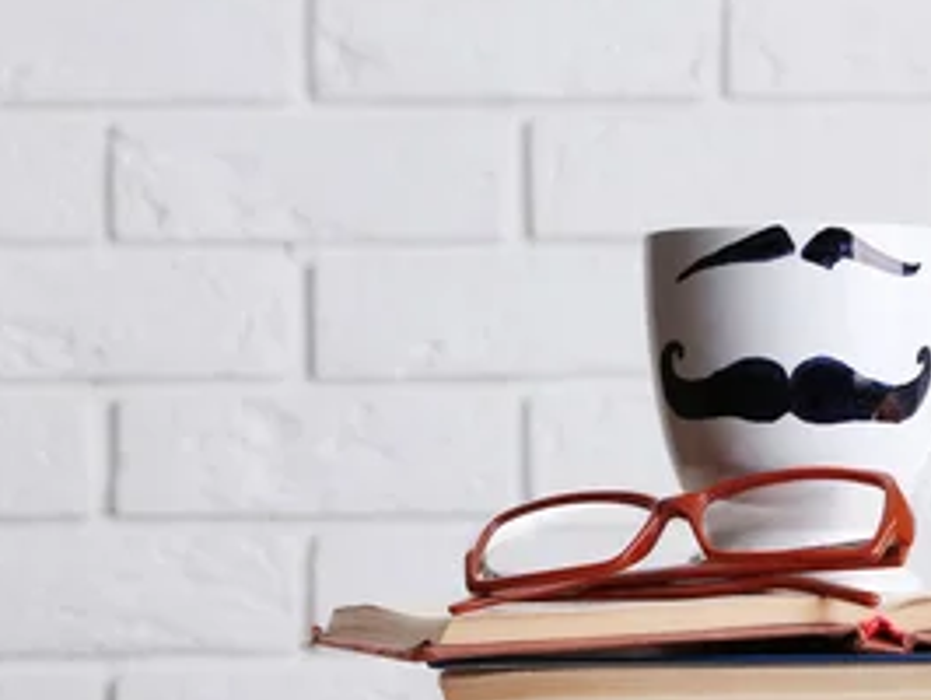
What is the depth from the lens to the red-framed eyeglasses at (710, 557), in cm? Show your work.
Edge pixels: (465, 552), (915, 537)
Actual size across the view ≈ 12.7 cm
Size in the image = √((915 - 465)² + (552 - 537)²) = 450 px
Focal length ≈ 2530 px
Distance = focal length · actual size / size in the image = 2530 · 12.7 / 450 = 71.4 cm
